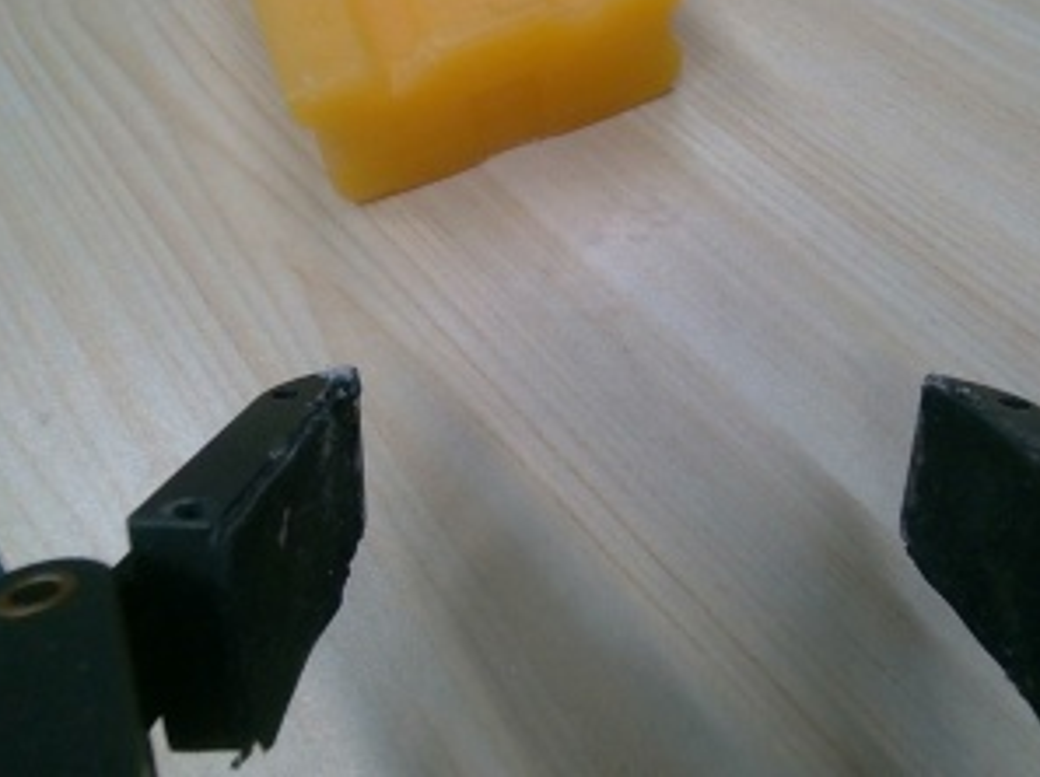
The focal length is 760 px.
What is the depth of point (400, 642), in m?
0.117
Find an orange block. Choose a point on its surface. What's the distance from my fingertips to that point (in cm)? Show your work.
Where the fingertips would meet: pixel (619, 401), depth ~ 11.2 cm
Orange block: pixel (467, 43), depth ~ 12.5 cm
Ahead = object depth - fingertip depth = 12.5 - 11.2 = 1.3 cm
Right of the fingertips ~ -2.4 cm
Down from the fingertips ~ -5.8 cm
Distance = sqrt(ahead**2 + right**2 + down**2) = sqrt(1.3**2 + (-2.4)**2 + (-5.8)**2) = 6.4 cm
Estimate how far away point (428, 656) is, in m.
0.116
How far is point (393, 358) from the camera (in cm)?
13.6
